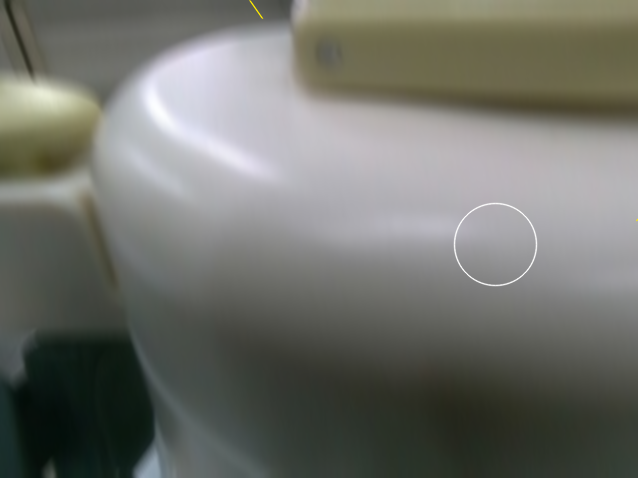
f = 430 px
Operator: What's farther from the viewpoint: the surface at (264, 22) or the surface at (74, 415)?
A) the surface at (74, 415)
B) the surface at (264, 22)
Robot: B
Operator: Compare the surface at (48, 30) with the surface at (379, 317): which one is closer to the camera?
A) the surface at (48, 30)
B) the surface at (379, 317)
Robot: B
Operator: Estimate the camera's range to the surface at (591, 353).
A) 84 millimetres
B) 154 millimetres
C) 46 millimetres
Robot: C
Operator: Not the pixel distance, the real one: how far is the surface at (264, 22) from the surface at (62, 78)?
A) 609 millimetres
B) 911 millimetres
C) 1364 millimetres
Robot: A
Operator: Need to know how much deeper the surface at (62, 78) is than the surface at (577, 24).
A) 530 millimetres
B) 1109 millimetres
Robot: B
